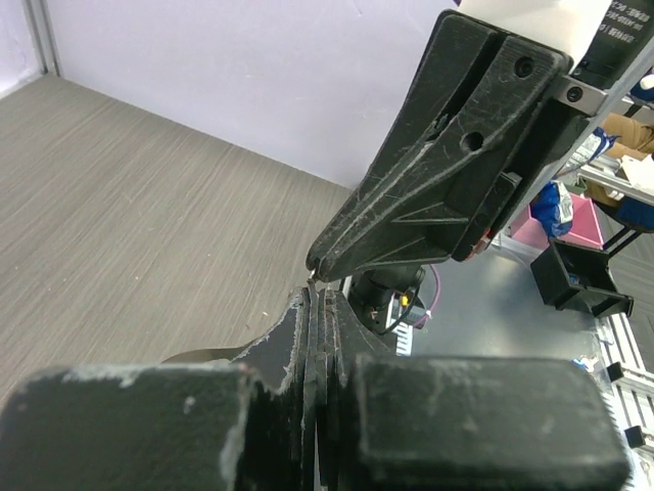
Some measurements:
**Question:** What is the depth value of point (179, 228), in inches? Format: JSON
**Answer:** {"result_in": 26.1}

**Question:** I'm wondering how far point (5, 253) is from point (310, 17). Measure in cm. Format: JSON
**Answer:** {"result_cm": 59.3}

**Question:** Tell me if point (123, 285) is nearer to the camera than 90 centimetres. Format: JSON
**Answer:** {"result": true}

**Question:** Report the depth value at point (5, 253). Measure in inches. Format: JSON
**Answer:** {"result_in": 21.7}

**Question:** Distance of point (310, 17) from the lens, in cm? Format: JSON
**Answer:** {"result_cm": 68.0}

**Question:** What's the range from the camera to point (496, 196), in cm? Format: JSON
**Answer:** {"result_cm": 18.4}

